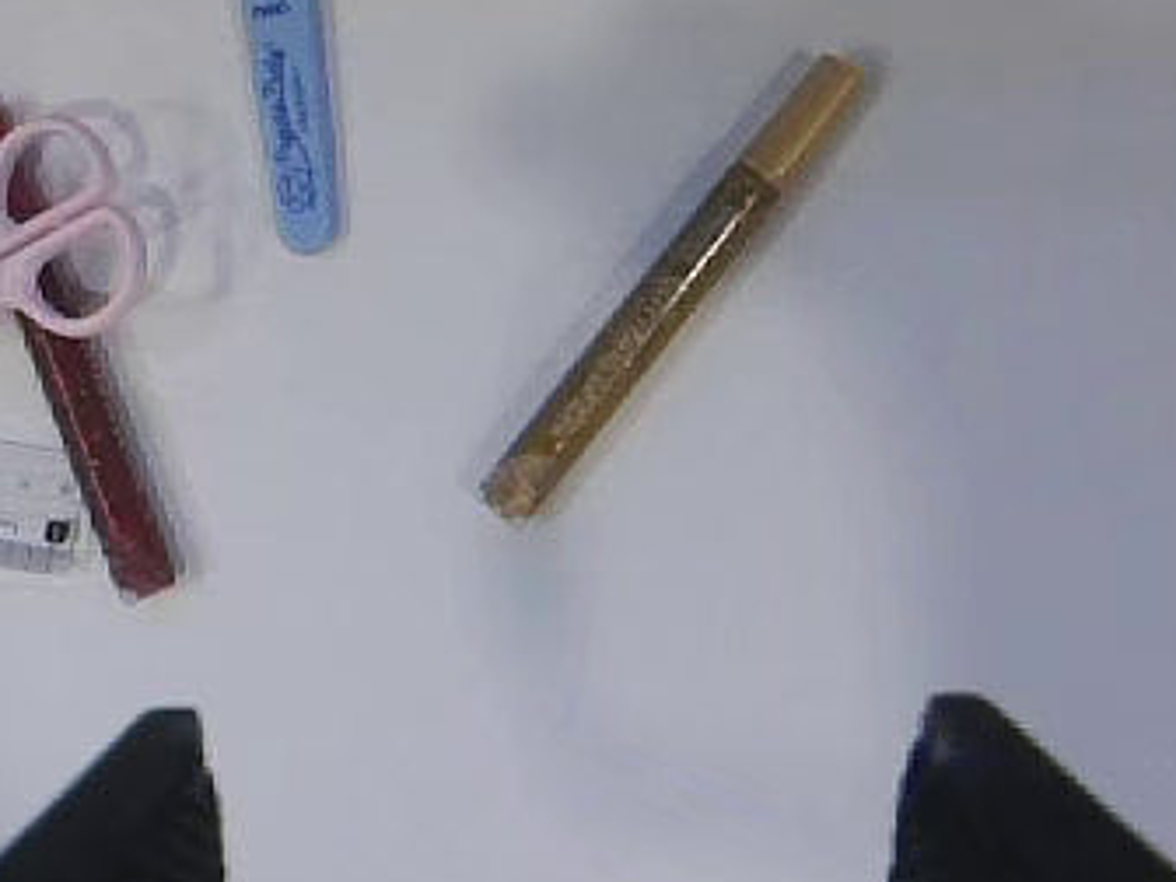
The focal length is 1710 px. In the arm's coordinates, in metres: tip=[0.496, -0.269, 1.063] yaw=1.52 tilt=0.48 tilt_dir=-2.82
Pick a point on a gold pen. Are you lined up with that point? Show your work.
Gold pen: pixel (680, 288)
Where the gripper would land: (751, 520)
Gap right in the picture ≈ -0.015 m
Gap up in the picture ≈ 0.053 m
Picture right, in the arm's axes = (cos(yaw), sin(yaw)) = (cos(1.52), sin(1.52)) = (0.051, 0.999)
Picture up, in the arm's axes = (-sin(yaw), cos(yaw)) = (-0.999, 0.051)
Move = gap right * picture right + gap up * picture up = -0.015 * (0.051, 0.999) + 0.053 * (-0.999, 0.051) = (-0.054, -0.012) m
New position = tip + move = (0.496, -0.269) + (-0.054, -0.012) = (0.442, -0.281) m
Length of the move = sqrt((-0.054)^2 + (-0.012)^2) = 0.055 m
Lined up (within 0.02 m)? 0.055 >= 0.02, so no
